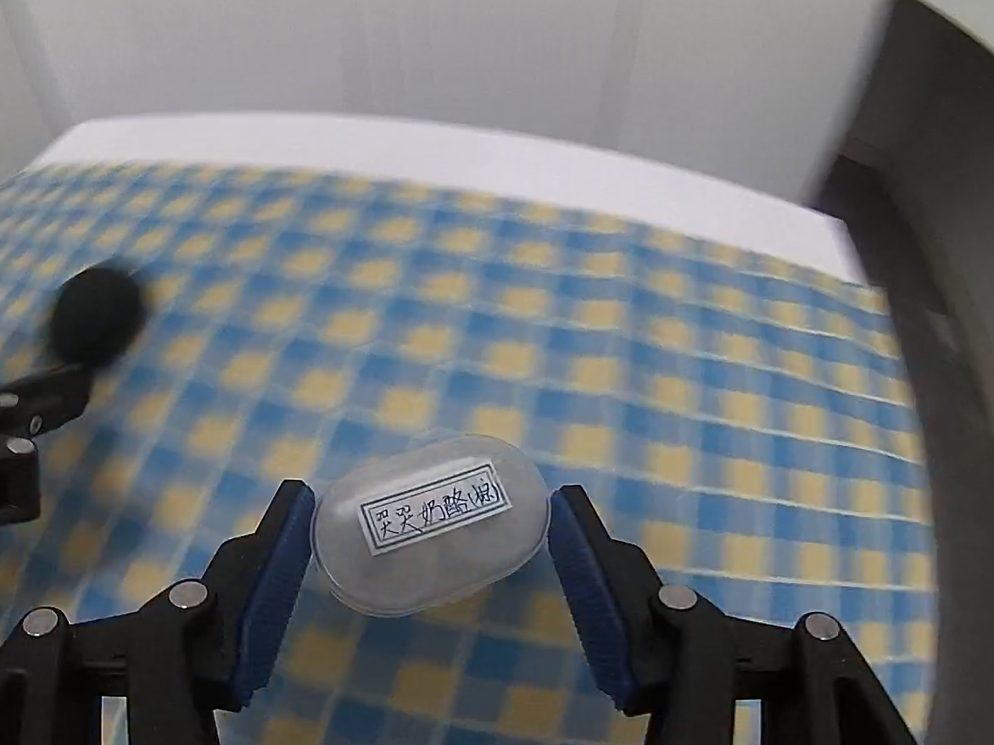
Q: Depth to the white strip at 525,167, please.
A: The white strip at 525,167 has a depth from the camera of 24.7 cm.
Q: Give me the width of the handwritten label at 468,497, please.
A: The span of the handwritten label at 468,497 from edge to edge is 1.2 cm.
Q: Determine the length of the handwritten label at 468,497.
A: The estimated length of the handwritten label at 468,497 is 3.5 cm.
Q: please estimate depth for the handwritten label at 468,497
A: The camera is separated from the handwritten label at 468,497 by 12.2 cm.
